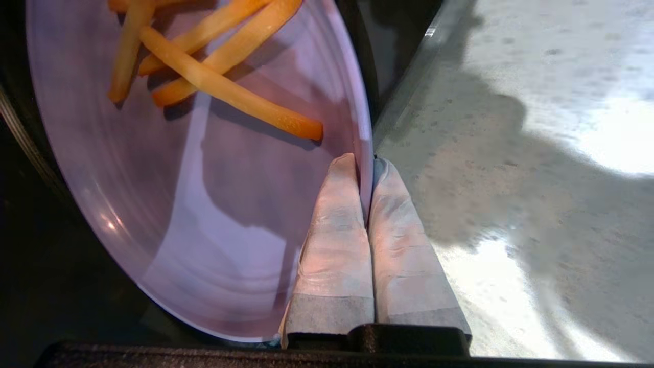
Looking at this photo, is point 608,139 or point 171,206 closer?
point 608,139

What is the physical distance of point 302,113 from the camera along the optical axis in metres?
0.15

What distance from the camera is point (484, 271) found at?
0.18 m

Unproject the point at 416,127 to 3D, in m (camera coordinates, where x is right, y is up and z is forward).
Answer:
(0.046, 0.030, 0.171)

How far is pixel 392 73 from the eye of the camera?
15.7 cm

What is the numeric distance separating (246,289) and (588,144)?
0.593ft

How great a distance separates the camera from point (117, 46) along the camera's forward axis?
0.18 m

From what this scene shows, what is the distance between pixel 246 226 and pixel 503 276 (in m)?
0.14

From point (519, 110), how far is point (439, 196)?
0.06 metres

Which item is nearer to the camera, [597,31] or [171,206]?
[597,31]

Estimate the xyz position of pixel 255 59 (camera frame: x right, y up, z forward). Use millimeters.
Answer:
(-34, 58, 151)

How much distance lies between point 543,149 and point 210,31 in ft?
0.53

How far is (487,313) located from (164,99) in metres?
0.22

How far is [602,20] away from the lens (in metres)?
0.12

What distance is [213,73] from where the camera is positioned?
14.8 cm

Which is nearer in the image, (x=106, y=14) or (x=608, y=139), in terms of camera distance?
(x=608, y=139)

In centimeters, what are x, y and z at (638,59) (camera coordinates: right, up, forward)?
(11.7, 4.7, 12.3)

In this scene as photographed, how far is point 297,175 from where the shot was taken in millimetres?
165

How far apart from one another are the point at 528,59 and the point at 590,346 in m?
0.15

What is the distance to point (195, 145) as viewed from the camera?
19.5 cm

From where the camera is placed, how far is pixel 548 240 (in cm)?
16.0
